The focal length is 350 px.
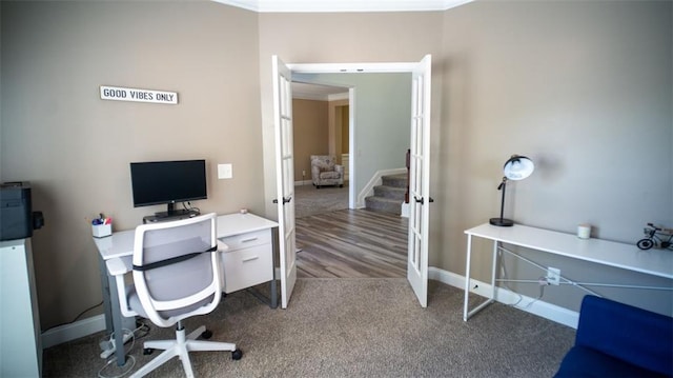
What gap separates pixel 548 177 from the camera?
254cm

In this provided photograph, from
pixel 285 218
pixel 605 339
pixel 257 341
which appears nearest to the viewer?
pixel 605 339

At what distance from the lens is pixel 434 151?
10.4 feet

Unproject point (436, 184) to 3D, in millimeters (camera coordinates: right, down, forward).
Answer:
(935, -39, 3230)

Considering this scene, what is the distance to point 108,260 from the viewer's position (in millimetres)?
1966

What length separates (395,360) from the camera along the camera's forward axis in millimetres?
2150

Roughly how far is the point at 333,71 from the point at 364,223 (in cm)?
300

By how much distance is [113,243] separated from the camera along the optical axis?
2217mm

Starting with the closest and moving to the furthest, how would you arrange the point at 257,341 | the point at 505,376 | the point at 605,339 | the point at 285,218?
the point at 605,339, the point at 505,376, the point at 257,341, the point at 285,218

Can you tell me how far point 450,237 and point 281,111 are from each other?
6.19 ft

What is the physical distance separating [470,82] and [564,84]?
69 cm

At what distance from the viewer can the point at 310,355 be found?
2209 millimetres

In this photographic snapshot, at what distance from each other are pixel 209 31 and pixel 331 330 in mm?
2521

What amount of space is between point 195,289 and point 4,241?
0.95 meters

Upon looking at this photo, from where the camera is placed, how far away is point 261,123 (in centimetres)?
321

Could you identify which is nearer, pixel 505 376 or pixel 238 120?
pixel 505 376

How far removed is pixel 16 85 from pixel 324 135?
848 cm

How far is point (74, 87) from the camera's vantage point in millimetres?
2271

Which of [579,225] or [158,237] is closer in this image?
[158,237]

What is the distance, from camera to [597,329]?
1592 mm

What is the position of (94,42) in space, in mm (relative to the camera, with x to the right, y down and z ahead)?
(-1620, -977, 2318)

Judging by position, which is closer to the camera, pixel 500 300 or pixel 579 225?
pixel 579 225

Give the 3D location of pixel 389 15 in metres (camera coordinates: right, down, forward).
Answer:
(0.46, -1.51, 3.02)
